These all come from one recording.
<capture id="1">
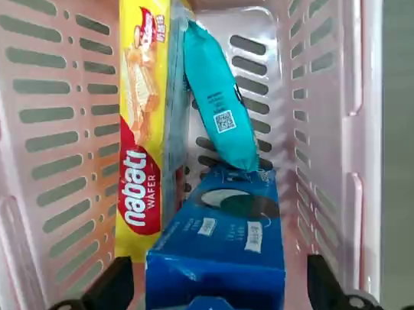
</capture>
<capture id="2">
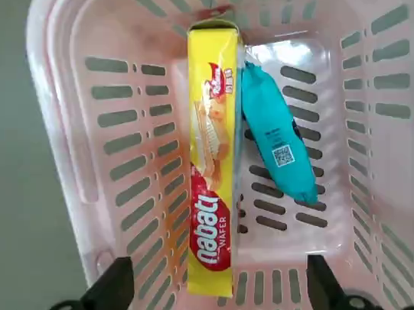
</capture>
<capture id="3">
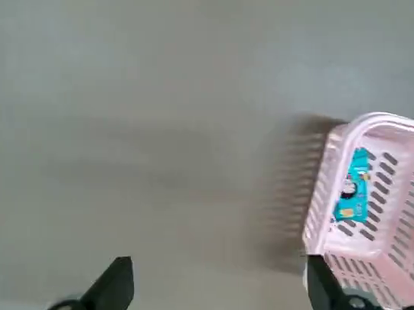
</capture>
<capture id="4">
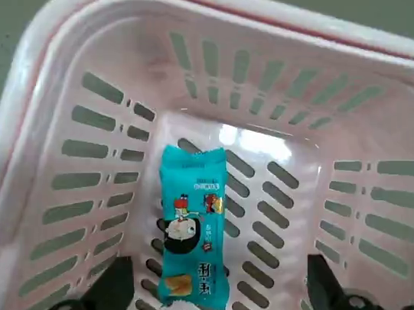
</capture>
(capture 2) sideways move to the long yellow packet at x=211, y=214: left 11 mm
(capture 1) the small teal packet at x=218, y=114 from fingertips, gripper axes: left 8 mm; up 76 mm; forward 90 mm
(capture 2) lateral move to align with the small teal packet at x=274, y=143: right 37 mm
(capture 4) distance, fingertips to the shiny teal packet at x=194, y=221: 77 mm
